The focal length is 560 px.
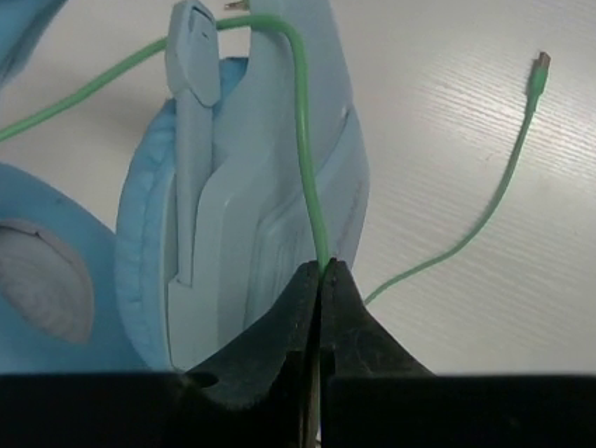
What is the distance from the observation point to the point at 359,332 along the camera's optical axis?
0.095 metres

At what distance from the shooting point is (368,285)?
0.409 meters

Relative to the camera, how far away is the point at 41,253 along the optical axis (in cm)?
21.8

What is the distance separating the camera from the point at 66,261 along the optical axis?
0.730 ft

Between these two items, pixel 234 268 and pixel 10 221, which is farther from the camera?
pixel 10 221

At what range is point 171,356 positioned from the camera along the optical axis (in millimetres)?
158

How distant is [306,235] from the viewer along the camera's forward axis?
0.553 ft

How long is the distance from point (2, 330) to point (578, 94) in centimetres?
38.3

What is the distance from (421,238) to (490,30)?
164 millimetres

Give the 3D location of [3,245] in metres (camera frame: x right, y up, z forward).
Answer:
(-0.106, -0.007, 0.210)

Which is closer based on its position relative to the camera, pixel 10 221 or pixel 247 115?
pixel 247 115

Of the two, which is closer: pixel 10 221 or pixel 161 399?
pixel 161 399

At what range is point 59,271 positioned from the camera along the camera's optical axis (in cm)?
21.8

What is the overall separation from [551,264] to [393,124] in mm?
154

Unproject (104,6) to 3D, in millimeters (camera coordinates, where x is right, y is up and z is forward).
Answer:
(-153, 173, 446)

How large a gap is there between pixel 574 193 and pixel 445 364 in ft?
0.512

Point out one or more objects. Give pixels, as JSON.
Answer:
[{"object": "thin green cable", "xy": [305, 142]}]

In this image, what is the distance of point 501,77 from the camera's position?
0.395 m
